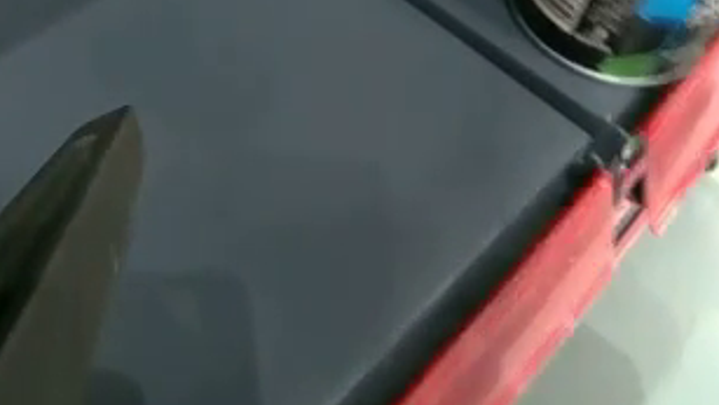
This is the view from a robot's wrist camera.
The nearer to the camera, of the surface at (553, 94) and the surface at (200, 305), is the surface at (200, 305).
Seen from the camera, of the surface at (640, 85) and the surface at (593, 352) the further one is the surface at (593, 352).
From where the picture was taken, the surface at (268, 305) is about 19 centimetres away.
